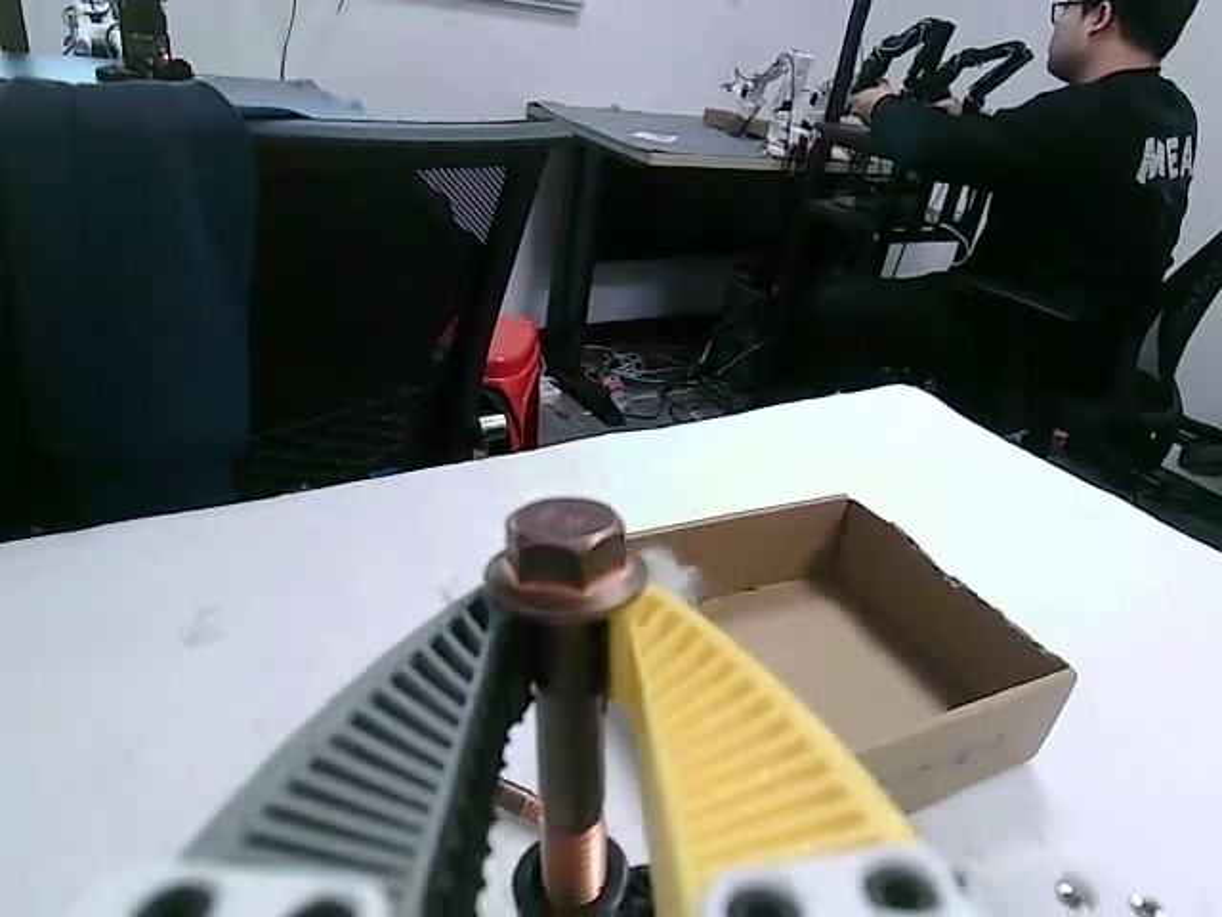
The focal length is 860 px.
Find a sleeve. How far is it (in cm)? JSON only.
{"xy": [1020, 144], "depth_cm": 151.5}
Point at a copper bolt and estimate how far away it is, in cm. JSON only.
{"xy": [566, 572], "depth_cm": 11.1}
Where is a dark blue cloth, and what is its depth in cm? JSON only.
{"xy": [125, 176], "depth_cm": 42.1}
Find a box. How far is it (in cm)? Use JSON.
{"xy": [930, 686], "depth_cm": 40.5}
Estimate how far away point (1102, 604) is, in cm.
48.8
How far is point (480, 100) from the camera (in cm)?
218.0
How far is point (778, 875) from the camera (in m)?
0.08
